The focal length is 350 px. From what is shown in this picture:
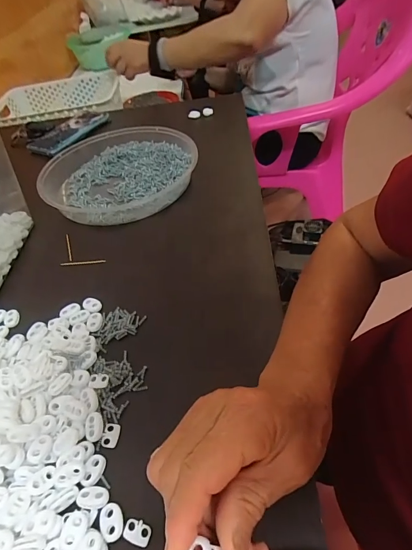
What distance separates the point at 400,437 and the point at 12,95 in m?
1.155

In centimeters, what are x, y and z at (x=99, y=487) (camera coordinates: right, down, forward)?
(-7.7, 15.5, 24.9)

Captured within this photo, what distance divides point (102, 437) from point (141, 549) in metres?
0.082

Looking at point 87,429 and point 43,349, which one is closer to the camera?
point 87,429

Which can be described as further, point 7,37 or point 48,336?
point 7,37

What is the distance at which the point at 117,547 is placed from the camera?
22.5cm

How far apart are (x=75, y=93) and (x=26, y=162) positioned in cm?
33.8

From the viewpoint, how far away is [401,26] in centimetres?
107.9

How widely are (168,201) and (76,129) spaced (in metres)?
0.347

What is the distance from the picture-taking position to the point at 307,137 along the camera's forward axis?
1.117 m

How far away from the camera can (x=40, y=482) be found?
24.5cm

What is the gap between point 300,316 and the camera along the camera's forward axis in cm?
27.9

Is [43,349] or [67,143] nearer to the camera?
[43,349]

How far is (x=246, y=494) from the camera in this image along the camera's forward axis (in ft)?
0.571

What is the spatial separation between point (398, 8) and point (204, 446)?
1.383 metres

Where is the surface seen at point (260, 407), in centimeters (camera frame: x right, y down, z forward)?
(2.8, 6.8, 17.6)

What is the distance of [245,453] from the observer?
0.166 meters

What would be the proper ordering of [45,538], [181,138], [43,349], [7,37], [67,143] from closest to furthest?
[45,538]
[43,349]
[181,138]
[67,143]
[7,37]

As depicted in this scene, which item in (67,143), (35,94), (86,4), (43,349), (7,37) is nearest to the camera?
(43,349)

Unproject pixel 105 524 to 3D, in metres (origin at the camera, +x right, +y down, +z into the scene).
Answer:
(-0.068, 0.170, 0.232)

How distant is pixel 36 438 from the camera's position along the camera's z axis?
10.47 inches

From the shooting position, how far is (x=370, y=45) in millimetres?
1142

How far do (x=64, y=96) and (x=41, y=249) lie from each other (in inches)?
28.19
